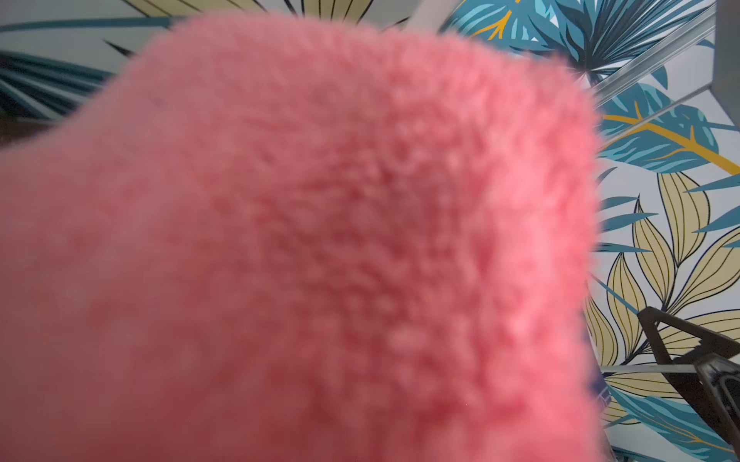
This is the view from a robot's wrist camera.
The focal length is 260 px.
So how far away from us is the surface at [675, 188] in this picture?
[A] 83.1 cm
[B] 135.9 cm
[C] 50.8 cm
C
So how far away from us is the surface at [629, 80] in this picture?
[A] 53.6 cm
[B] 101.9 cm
A
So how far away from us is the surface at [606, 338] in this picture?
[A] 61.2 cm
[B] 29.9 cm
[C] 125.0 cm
A
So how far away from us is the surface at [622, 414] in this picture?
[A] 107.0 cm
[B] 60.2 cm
B
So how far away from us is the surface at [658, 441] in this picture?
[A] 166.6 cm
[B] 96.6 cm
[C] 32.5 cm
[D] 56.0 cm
D
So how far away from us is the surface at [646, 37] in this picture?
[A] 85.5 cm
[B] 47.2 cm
B
